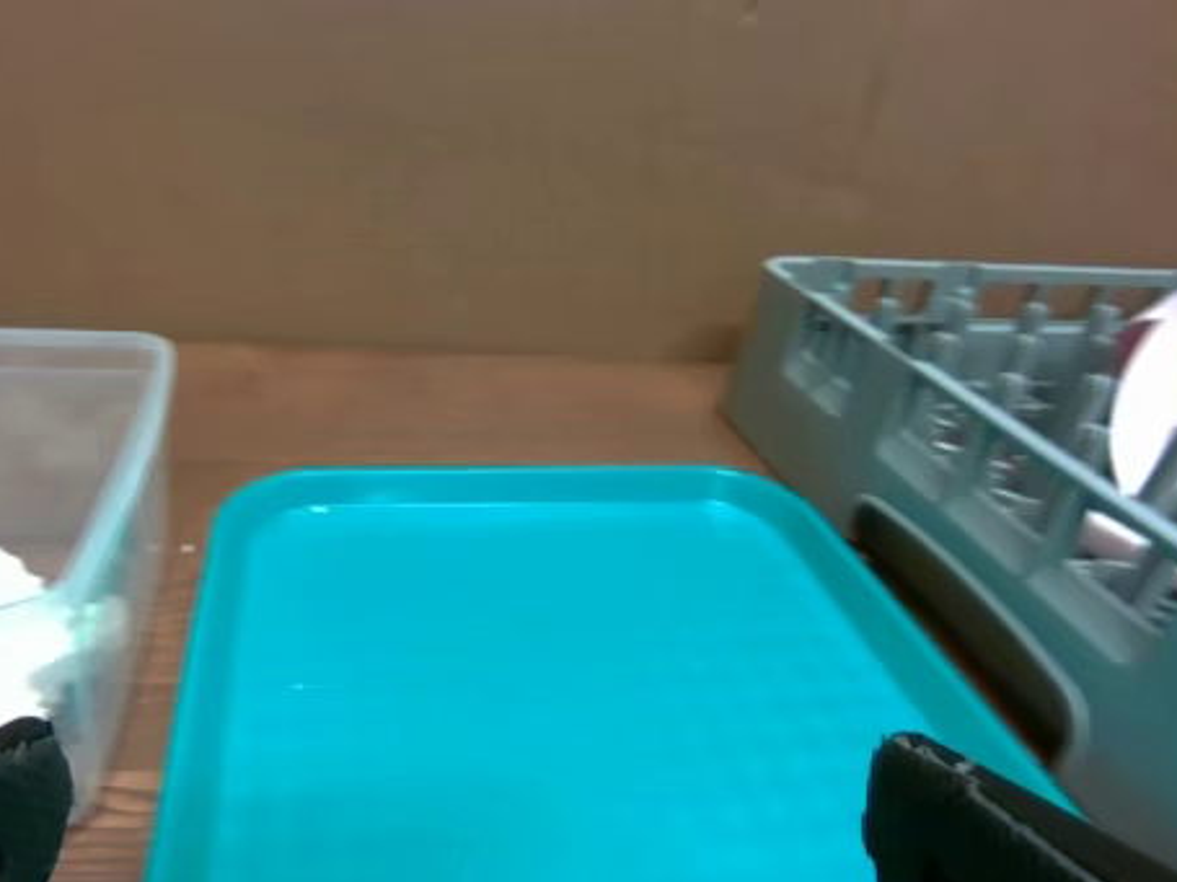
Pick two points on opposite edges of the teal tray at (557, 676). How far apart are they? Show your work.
True size: about 30.3 cm
Edge pixels: (179, 698), (979, 698)
Size in pixels = 979 - 179 = 800 px
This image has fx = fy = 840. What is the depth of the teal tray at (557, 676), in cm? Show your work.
Depth = focal length * true size / size in pixels = 840 * 30.3 / 800 = 31.8 cm
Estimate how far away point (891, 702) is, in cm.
33.9
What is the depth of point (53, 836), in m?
0.094
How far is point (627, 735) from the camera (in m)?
0.315
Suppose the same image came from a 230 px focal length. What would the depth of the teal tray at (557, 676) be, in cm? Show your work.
Depth = focal length * true size / size in pixels = 230 * 30.3 / 800 = 8.7 cm
